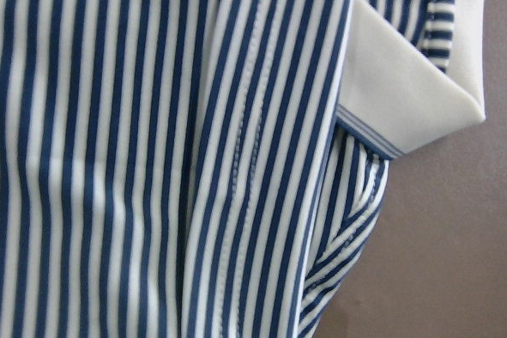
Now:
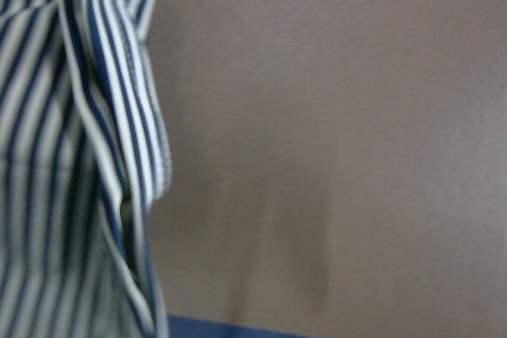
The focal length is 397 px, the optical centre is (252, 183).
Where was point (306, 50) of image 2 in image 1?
out of view
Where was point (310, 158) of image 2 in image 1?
out of view
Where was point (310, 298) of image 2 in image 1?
out of view
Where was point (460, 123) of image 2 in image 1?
out of view
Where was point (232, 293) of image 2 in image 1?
out of view
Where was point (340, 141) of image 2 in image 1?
out of view
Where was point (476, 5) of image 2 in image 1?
out of view
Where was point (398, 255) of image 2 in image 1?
out of view
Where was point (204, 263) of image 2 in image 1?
out of view
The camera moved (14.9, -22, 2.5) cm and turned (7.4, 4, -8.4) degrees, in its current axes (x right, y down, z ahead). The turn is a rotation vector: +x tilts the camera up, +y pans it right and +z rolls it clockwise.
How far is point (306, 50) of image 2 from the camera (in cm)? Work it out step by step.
In image 1: out of view, so can't triangulate
Estimated depth ≈ 17.9 cm
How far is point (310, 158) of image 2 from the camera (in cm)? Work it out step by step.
In image 1: out of view, so can't triangulate
Estimated depth ≈ 18.2 cm
